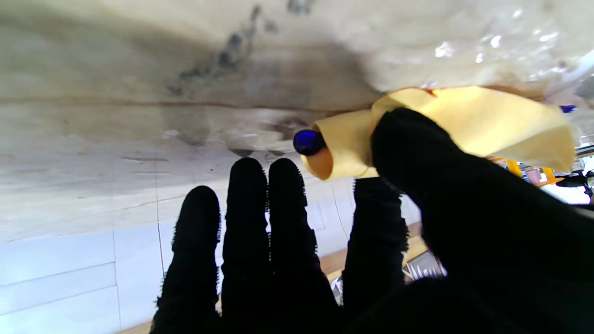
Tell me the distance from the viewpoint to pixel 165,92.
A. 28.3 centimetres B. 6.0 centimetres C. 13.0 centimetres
B
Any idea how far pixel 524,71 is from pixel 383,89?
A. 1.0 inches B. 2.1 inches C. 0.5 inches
B
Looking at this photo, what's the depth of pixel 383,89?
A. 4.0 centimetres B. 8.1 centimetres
B
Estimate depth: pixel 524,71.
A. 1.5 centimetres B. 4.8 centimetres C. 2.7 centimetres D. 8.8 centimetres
D
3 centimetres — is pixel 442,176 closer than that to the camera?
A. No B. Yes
A
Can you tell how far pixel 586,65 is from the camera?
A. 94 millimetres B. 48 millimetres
A
